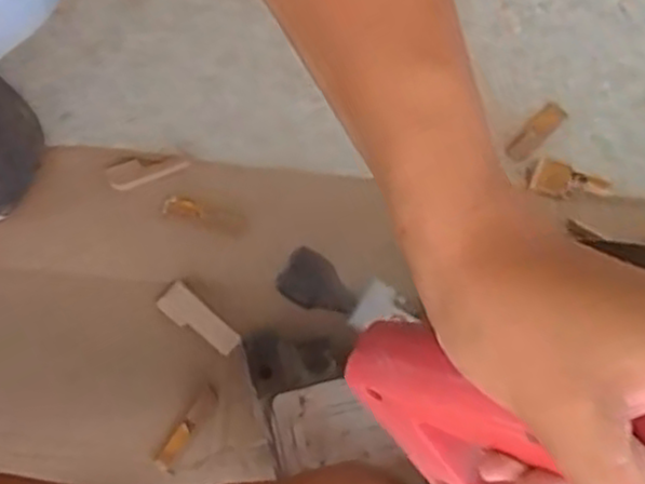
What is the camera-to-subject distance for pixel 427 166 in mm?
276

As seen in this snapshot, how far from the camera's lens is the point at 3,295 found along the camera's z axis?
58.9 cm

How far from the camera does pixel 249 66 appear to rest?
0.691m

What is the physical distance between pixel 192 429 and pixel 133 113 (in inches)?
10.73

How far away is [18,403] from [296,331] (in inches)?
8.57

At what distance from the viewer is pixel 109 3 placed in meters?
0.677

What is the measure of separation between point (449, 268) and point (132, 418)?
14.87 inches

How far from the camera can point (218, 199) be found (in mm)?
633

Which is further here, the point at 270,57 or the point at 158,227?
the point at 270,57

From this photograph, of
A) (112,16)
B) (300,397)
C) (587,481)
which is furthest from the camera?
(112,16)

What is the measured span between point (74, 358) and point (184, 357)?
86 mm

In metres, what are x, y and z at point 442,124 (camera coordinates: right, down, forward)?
(0.040, -0.040, 0.275)

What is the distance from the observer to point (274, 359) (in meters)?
0.597

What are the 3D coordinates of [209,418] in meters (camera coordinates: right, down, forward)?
(-0.087, 0.135, 0.585)

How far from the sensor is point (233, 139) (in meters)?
0.668

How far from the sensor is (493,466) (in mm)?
307

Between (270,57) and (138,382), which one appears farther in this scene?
(270,57)

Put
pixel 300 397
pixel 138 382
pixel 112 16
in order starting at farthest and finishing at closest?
1. pixel 112 16
2. pixel 138 382
3. pixel 300 397

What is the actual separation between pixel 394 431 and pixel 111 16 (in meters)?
0.480

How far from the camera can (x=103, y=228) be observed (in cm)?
62.4

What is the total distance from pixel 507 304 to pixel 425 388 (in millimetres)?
67

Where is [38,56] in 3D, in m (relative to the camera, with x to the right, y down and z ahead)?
(-0.244, -0.160, 0.644)
